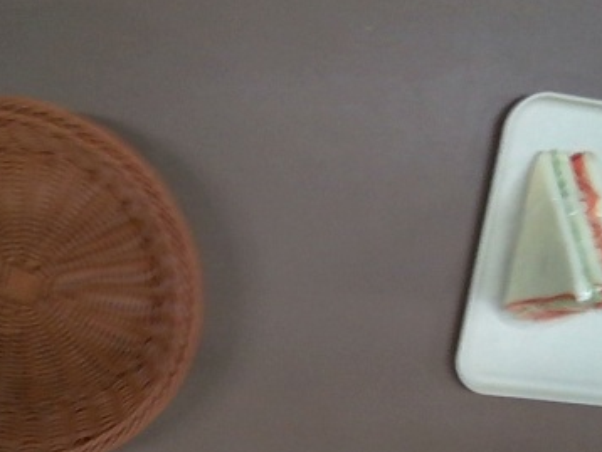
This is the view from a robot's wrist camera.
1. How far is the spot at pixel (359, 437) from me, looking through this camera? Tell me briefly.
Close to 58 centimeters.
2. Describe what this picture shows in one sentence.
A round brown woven basket sits on the left of a plain grey-brown surface, with a wrapped-looking triangular sandwich on a white tray at the right.
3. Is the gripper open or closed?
The gripper isn't visible in the photo, so it can't be told.
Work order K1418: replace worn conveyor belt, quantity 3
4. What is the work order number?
The work order number is K1418.
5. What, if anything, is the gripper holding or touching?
Nothing that can be seen
